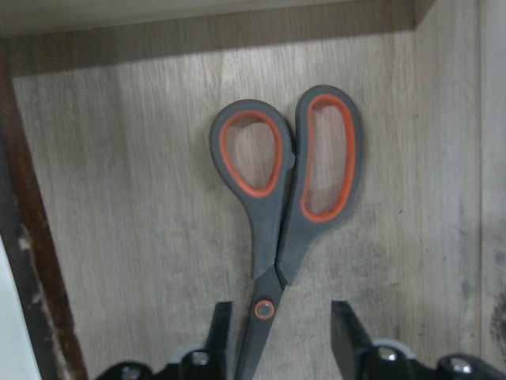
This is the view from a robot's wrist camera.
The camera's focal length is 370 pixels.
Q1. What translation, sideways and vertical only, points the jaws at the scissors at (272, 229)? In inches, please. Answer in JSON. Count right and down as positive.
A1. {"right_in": -0.1, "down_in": -1.3}

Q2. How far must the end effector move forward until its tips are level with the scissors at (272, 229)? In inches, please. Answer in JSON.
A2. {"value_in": 1.5}

